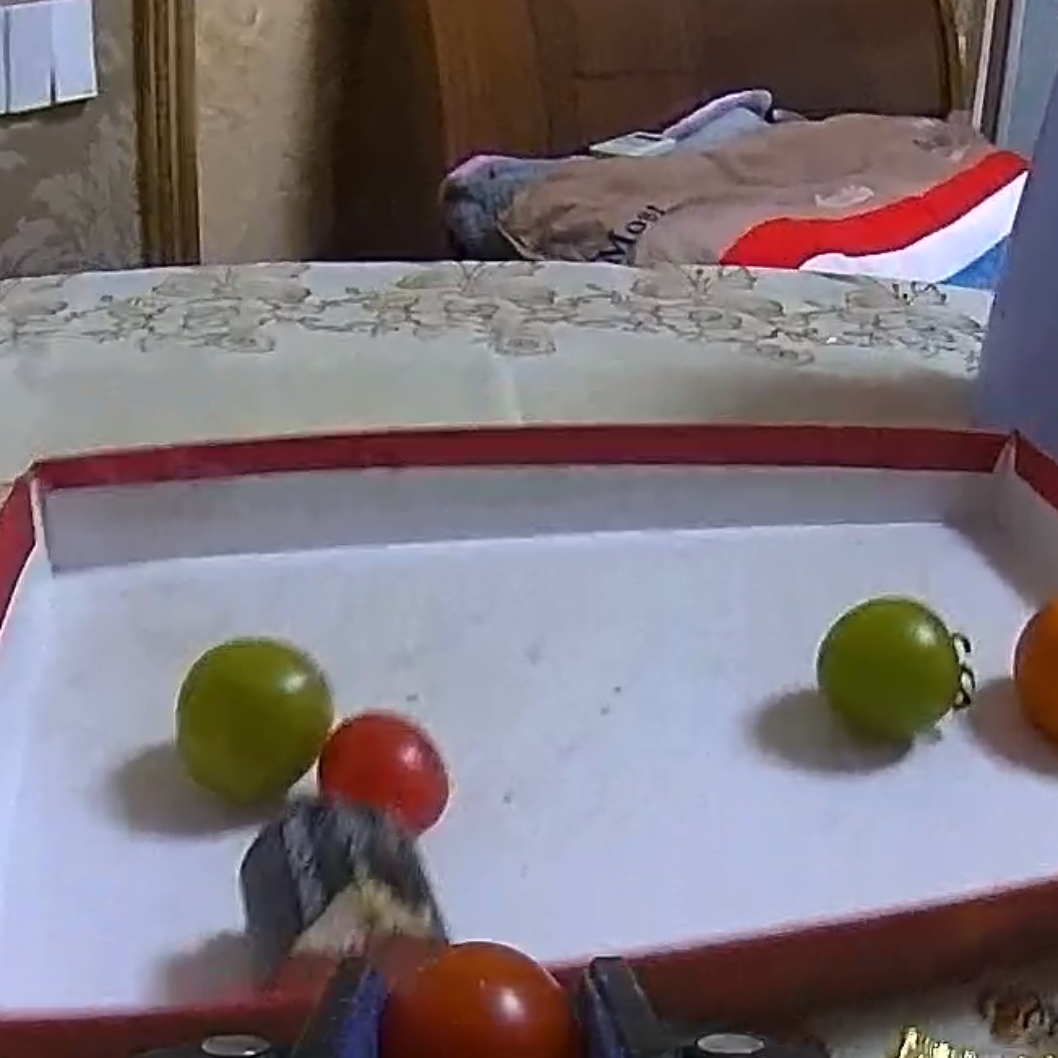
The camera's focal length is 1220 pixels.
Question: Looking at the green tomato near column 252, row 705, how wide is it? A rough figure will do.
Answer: 0.03 m

